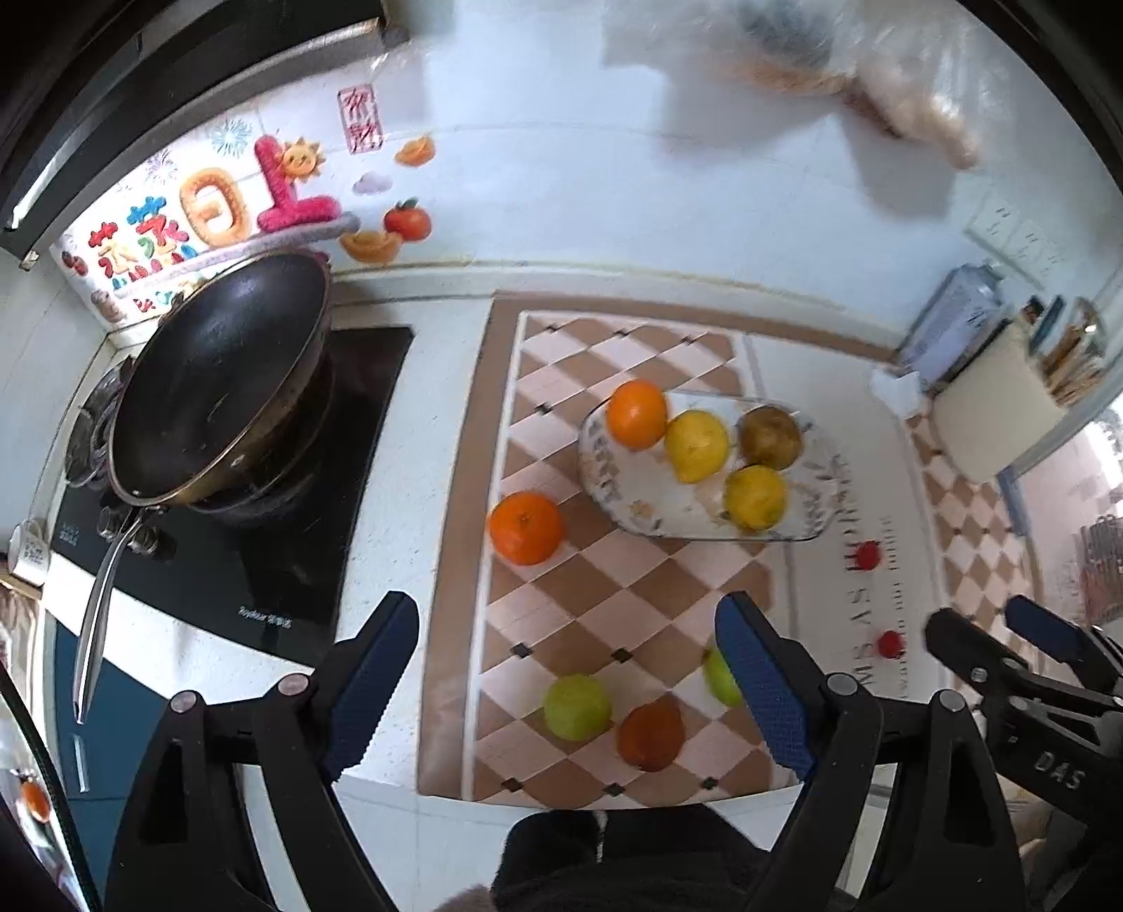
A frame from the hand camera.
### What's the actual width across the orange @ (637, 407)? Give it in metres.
~0.055m

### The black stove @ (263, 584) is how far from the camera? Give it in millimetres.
~344mm

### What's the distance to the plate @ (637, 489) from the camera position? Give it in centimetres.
~39.8cm

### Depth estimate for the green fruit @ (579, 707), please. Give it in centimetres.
~27.7cm

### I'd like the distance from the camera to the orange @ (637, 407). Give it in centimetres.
~37.4cm

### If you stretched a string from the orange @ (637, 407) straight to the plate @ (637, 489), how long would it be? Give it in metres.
~0.077m

